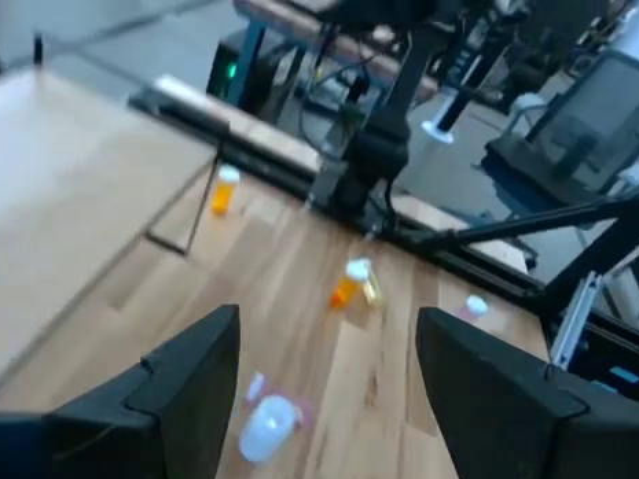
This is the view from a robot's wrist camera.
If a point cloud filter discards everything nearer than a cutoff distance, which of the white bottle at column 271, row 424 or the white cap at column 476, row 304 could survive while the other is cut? the white cap
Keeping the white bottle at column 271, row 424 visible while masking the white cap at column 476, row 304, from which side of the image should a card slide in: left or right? right
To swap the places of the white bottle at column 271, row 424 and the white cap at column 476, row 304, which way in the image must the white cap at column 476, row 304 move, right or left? left
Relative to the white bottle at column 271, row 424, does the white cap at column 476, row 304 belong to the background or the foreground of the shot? the background
